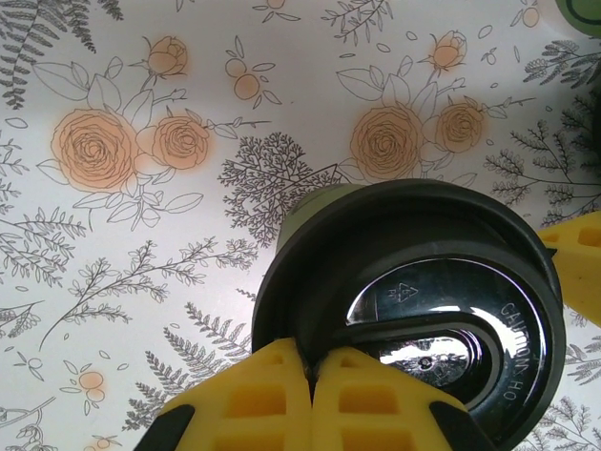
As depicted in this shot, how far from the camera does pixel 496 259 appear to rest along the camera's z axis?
0.08 m

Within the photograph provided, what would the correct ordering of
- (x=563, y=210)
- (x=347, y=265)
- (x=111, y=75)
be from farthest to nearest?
(x=563, y=210) → (x=111, y=75) → (x=347, y=265)

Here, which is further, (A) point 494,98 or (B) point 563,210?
(B) point 563,210

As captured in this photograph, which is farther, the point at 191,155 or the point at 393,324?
the point at 191,155

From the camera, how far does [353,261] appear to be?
0.08 m

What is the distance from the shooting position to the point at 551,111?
0.668 feet

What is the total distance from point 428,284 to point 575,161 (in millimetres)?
187

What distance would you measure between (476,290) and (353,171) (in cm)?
12.0

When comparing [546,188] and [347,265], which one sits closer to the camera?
[347,265]

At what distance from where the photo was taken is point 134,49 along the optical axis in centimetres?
17.4

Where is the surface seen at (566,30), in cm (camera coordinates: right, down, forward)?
(14.1, -10.3, 19.4)

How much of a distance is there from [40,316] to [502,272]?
22.2 cm

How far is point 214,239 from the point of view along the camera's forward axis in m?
0.20

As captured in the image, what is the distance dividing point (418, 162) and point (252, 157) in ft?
0.29

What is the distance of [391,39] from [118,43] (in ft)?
0.43

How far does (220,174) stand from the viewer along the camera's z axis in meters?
0.19

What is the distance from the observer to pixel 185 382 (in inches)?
8.58

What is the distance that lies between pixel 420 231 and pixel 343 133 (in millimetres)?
121

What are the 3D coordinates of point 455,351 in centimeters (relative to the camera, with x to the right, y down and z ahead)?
(4.1, 3.3, 9.6)

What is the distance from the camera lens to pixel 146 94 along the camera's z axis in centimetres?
17.9

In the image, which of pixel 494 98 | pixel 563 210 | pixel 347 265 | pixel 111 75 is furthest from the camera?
pixel 563 210

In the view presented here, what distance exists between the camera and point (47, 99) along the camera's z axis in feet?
0.57

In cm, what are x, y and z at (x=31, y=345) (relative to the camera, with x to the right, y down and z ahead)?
(-14.7, 6.6, 20.2)
